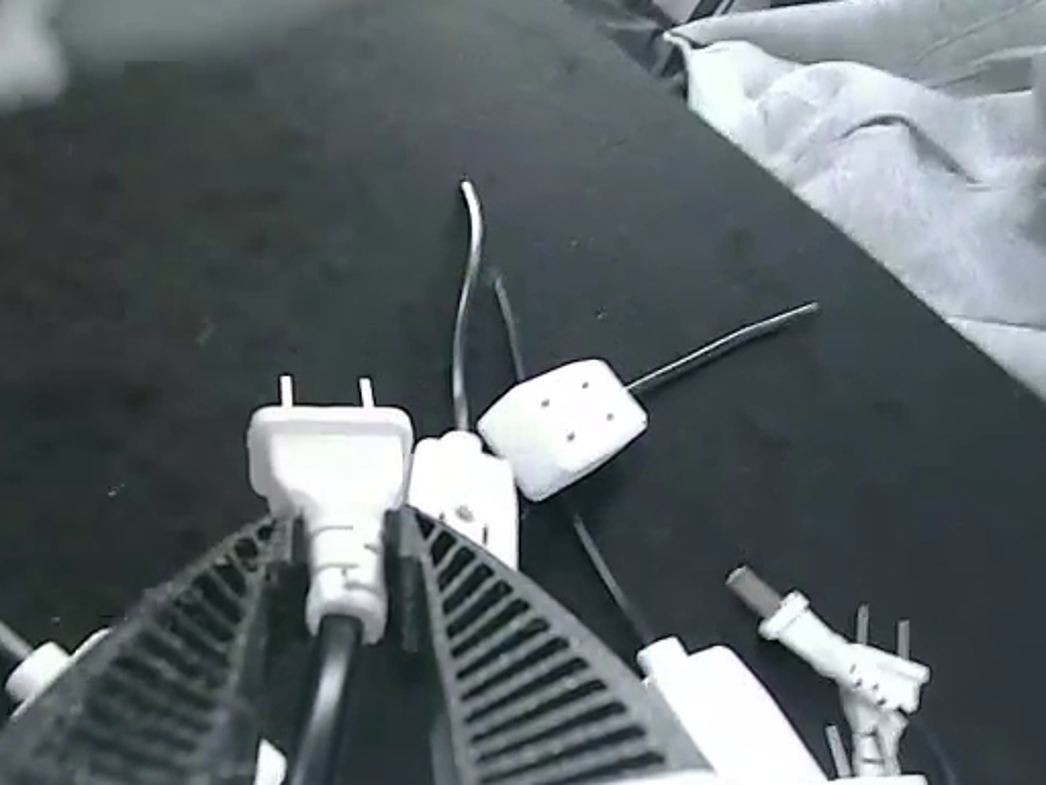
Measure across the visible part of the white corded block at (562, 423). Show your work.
Physical size ≈ 3.0 cm
Edge pixels: (531, 381), (596, 468)
Size in the image = √((596 − 531)² + (468 − 381)²) = 109 px
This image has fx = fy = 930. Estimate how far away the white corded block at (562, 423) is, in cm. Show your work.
Depth = focal length × physical size / size in the image = 930 × 3.0 / 109 = 25.6 cm
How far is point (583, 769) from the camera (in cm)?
8.2
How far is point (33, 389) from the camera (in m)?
0.230
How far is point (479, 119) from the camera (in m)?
0.359
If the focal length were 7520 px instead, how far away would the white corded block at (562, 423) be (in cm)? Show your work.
Depth = focal length × physical size / size in the image = 7520 × 3.0 / 109 = 207.0 cm
